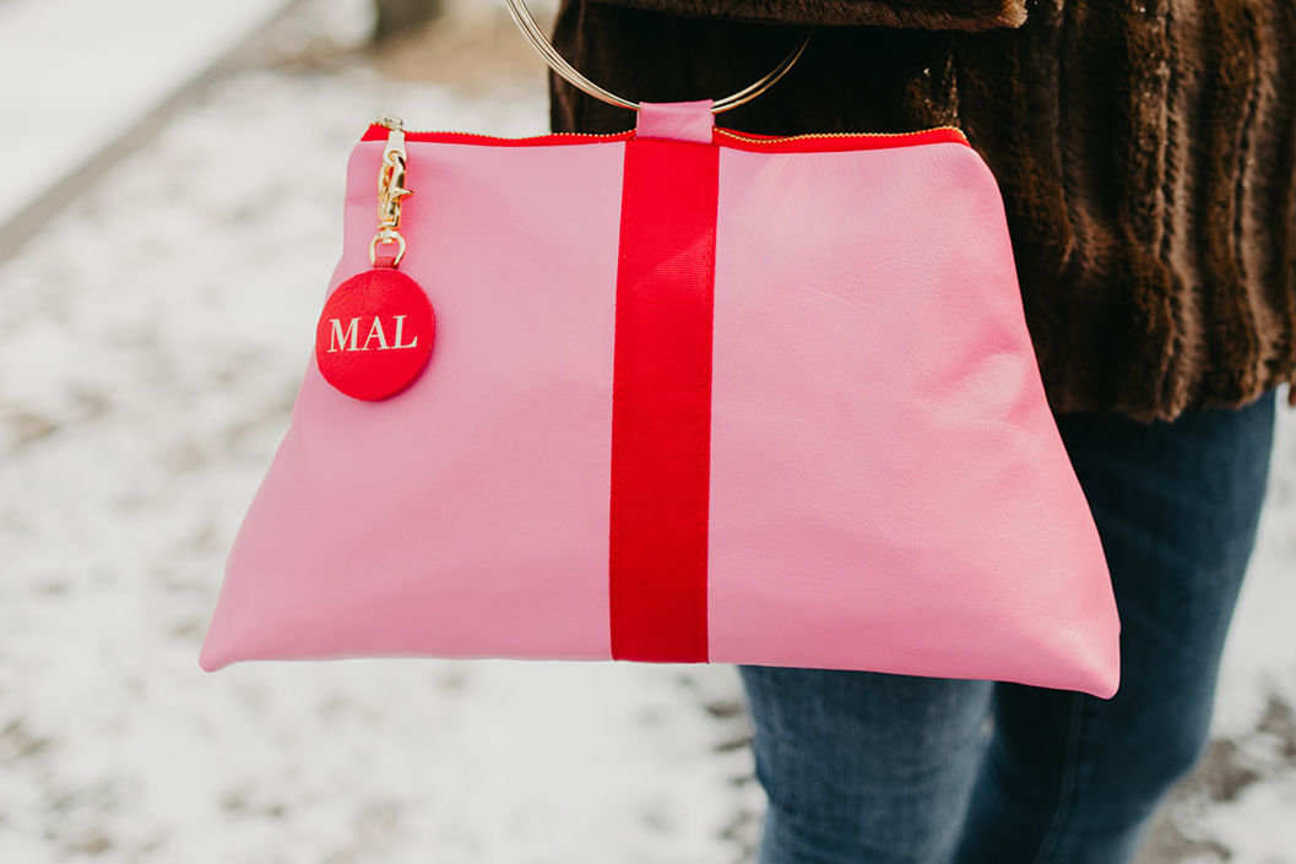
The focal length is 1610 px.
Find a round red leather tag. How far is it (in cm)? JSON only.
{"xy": [375, 335], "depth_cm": 59.6}
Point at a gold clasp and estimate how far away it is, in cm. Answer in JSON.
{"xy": [390, 195], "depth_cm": 61.3}
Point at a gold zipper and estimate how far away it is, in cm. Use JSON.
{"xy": [722, 131], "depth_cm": 61.3}
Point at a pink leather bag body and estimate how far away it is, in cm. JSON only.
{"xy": [674, 419], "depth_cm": 59.3}
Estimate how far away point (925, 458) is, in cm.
58.8
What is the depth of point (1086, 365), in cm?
67.6
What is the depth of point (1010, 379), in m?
0.60
